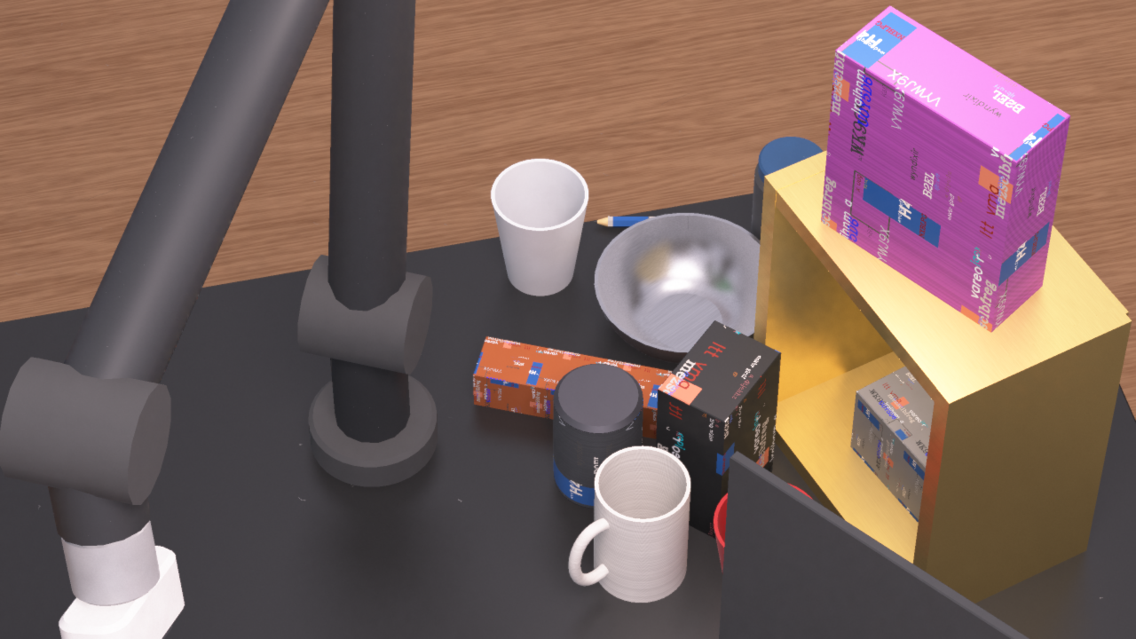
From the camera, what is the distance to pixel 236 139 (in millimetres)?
2310

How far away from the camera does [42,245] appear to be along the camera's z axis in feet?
14.00

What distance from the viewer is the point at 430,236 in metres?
4.28

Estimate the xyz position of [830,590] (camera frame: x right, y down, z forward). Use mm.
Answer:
(184, 190, 2372)

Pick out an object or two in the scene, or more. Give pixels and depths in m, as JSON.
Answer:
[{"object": "cup", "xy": [540, 223], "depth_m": 3.009}, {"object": "mug", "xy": [637, 525], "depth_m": 2.698}]

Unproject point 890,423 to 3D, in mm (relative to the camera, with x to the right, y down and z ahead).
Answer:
(265, 86, 2780)

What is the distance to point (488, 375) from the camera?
113.41 inches

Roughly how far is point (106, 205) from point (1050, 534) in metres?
1.86

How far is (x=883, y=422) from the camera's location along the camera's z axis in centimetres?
278.4

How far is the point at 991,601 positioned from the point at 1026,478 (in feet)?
0.49

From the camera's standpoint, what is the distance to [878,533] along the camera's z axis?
9.190ft

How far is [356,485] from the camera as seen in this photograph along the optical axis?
9.350ft

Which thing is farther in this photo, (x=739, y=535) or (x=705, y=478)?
(x=705, y=478)

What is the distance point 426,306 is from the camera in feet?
9.09

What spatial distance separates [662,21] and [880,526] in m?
1.82

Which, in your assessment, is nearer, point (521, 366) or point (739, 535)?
point (739, 535)

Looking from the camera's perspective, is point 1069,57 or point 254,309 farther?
point 1069,57

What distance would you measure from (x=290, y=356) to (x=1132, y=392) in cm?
149.2
